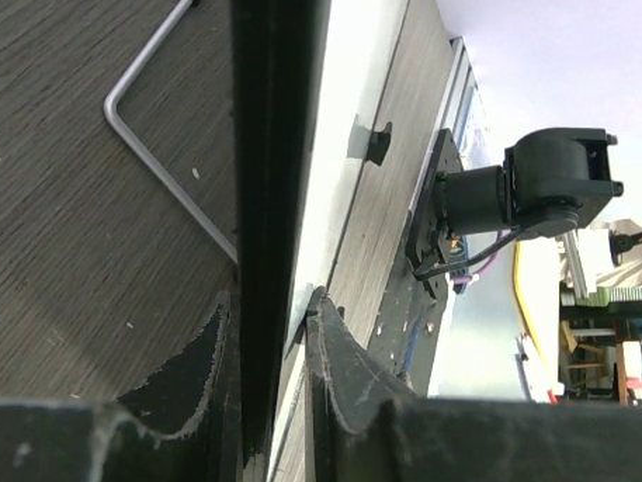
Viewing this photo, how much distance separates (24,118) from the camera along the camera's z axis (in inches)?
7.32

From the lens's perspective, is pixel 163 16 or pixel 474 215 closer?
pixel 163 16

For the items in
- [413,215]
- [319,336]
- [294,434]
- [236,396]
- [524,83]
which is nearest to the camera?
[236,396]

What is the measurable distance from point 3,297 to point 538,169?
42.1 centimetres

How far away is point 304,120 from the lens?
6.0 cm

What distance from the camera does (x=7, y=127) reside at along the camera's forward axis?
0.591 feet

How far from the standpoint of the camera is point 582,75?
75.8 centimetres

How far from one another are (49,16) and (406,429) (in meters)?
0.219

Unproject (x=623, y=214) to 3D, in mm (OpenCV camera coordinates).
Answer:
(252, -22, 475)

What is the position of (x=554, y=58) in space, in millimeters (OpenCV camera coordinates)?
(307, -242, 746)

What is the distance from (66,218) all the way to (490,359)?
0.584m

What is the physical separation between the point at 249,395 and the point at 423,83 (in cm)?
54.1

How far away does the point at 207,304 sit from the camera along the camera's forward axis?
256 millimetres

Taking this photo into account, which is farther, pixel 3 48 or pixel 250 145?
pixel 3 48

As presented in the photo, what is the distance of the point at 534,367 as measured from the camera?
0.868 meters

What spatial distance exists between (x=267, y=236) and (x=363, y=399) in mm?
28

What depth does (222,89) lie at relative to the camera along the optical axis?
0.288 meters

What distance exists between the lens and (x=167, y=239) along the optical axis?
0.782 feet

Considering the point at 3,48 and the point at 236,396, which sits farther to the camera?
the point at 3,48

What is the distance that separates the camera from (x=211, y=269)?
261mm

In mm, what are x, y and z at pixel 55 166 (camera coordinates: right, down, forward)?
(-97, -27, 195)

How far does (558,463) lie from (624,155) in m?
0.494

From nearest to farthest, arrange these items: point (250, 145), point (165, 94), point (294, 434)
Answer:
1. point (250, 145)
2. point (165, 94)
3. point (294, 434)
